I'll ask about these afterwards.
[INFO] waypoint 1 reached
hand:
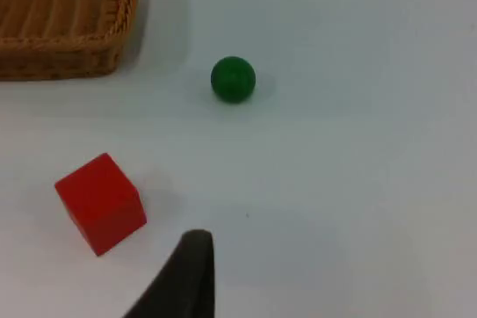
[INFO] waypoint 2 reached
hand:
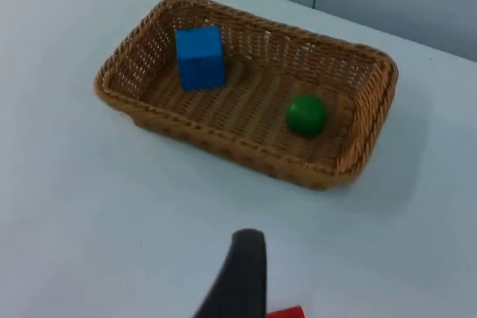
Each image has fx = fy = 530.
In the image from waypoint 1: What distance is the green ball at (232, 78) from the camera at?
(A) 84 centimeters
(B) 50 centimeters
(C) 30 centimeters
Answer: B
